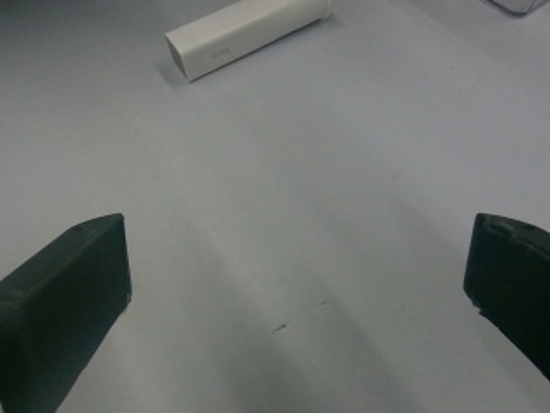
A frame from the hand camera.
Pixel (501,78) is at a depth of 20 centimeters.
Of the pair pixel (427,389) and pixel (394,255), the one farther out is pixel (394,255).
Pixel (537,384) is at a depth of 13 centimeters.
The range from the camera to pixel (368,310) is 14 centimeters.
